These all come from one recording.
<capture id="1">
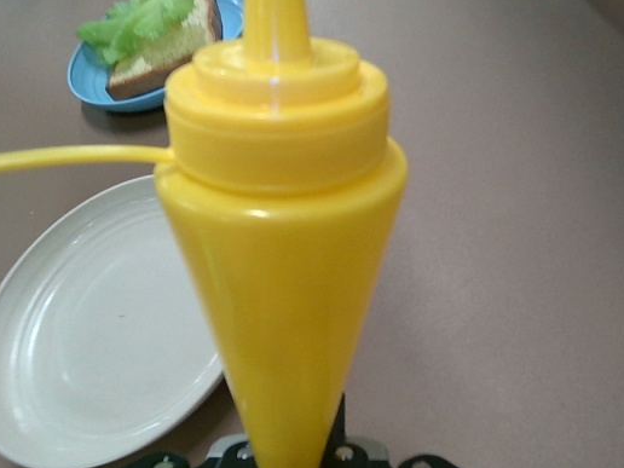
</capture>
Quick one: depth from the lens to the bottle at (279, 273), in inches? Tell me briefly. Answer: 2.8 in or so.
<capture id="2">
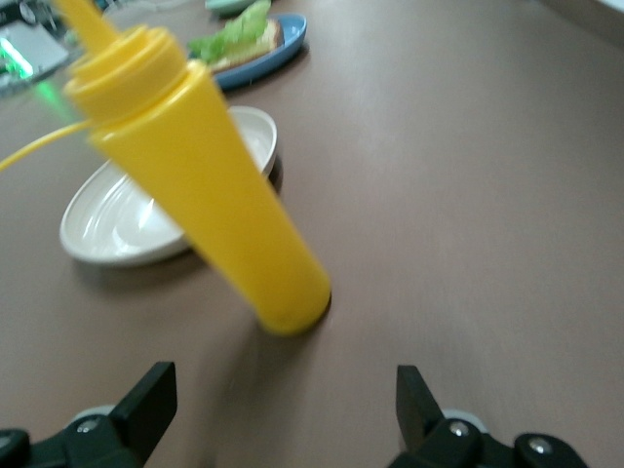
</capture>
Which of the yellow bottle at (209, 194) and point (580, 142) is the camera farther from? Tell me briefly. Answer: Point (580, 142) is further away.
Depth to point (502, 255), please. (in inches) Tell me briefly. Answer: I'd say 8.0 in.
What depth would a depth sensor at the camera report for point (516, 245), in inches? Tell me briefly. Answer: It's about 8.0 in away.
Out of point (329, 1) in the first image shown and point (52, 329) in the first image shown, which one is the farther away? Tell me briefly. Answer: I think point (329, 1) in the first image shown.
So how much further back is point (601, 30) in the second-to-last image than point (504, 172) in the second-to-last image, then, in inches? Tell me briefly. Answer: About 1.8 in.
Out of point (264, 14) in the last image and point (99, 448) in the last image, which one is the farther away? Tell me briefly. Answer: It would be point (264, 14) in the last image.
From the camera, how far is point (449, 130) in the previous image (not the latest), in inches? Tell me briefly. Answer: The depth is 12.8 in.
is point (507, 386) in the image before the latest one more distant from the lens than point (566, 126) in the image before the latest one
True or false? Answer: False.
